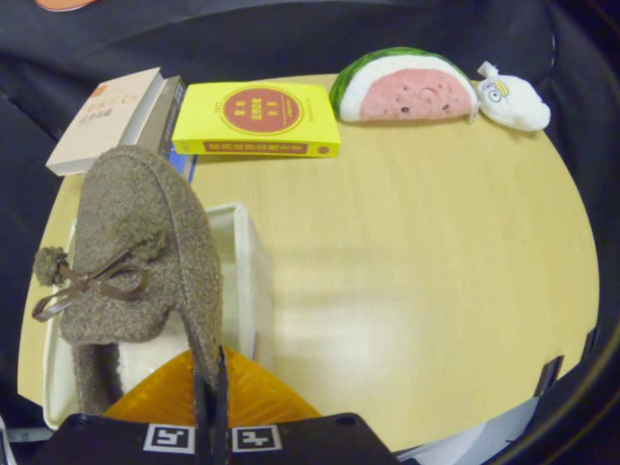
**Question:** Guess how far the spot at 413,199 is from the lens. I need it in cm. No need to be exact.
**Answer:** 44

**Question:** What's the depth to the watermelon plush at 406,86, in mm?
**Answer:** 418

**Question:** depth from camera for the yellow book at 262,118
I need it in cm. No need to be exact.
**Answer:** 44

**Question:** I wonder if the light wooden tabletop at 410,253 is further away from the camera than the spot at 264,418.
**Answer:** Yes

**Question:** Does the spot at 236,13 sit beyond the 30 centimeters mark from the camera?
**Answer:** Yes

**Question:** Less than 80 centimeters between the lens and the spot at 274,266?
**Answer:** Yes

